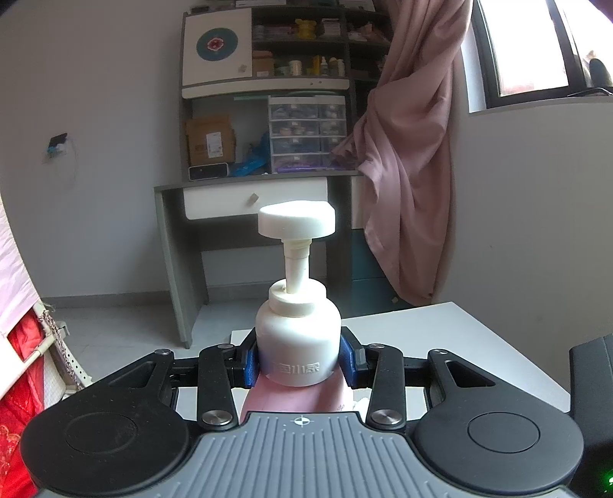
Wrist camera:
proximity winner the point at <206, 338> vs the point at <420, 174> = point at <420, 174>
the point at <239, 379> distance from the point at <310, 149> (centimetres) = 139
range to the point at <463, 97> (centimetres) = 86
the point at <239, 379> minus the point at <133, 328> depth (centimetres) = -131
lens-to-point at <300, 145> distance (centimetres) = 134
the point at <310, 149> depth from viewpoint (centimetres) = 135
